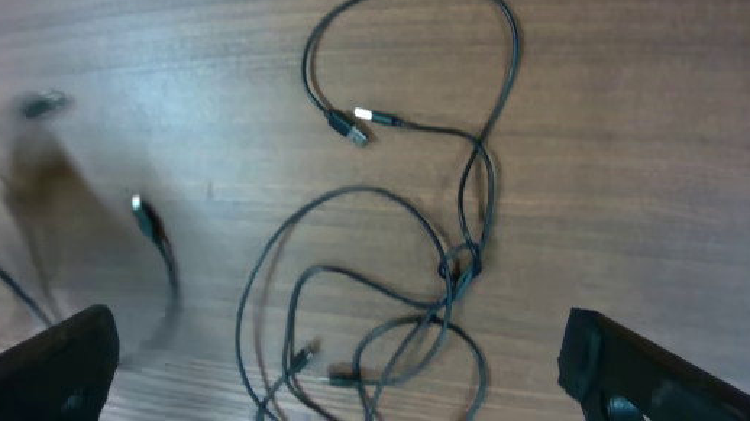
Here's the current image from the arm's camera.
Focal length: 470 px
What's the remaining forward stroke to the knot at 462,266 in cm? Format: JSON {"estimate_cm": 19.0}
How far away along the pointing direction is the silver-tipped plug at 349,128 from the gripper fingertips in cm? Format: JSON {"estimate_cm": 24.1}
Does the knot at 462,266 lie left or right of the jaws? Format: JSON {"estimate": "right"}
